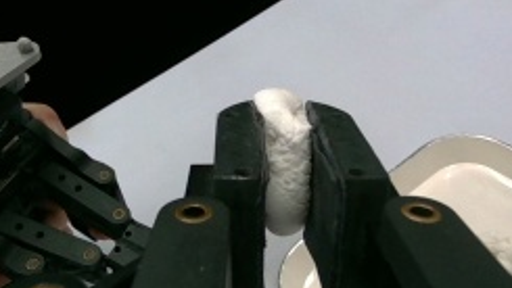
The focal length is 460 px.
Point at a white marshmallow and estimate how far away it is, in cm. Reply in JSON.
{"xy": [281, 161], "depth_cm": 9.3}
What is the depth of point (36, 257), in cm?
18.8
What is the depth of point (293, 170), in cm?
9.2
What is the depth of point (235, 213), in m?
0.075
